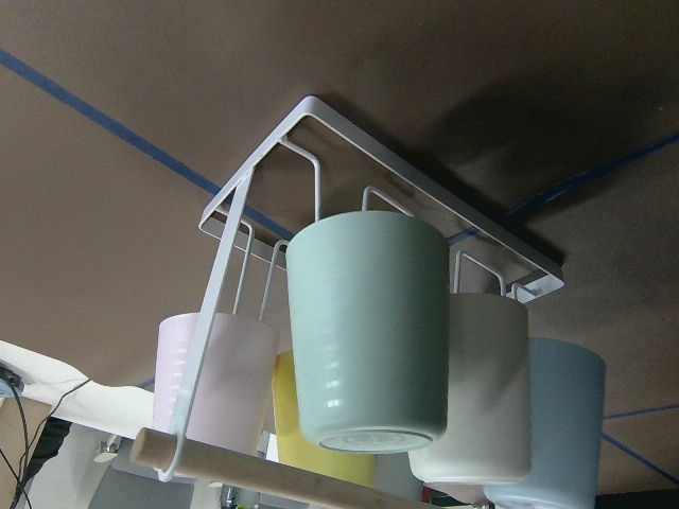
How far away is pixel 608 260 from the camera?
0.347m

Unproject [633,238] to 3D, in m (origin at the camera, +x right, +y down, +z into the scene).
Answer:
(0.195, -0.013, 0.326)

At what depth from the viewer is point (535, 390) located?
268mm

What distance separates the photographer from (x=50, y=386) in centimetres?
99.1

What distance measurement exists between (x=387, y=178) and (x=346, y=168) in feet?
0.086

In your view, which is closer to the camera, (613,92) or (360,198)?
(613,92)

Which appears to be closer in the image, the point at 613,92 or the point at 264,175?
the point at 613,92

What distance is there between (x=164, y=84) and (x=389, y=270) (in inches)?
6.37

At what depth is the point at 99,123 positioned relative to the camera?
0.930 feet

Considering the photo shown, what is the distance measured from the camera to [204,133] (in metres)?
0.283

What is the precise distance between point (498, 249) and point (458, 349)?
0.446 feet

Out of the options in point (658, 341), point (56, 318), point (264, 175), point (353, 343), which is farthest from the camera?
point (56, 318)

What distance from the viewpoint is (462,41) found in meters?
0.226

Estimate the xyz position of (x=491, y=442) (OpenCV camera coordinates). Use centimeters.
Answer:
(6.8, 8.3, 22.0)

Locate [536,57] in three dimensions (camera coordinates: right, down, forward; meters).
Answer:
(0.091, -0.093, 0.230)

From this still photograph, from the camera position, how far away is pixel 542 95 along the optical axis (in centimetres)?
24.6

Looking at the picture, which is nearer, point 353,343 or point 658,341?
point 353,343

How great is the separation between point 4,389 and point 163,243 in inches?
31.69

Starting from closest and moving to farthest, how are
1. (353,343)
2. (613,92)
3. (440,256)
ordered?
(353,343) → (440,256) → (613,92)

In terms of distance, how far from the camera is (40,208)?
0.351 m

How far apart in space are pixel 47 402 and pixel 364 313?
3.797 feet

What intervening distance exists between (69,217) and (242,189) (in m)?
0.159

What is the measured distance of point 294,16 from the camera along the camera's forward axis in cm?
22.3
